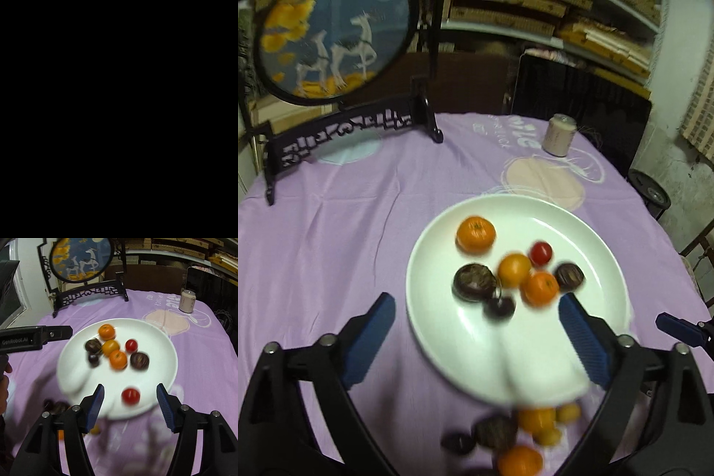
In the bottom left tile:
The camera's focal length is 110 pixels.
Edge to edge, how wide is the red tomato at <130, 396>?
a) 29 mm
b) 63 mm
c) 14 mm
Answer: a) 29 mm
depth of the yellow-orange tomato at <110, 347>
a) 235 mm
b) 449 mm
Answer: a) 235 mm
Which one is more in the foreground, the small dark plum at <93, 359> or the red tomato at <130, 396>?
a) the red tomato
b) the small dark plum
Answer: a) the red tomato
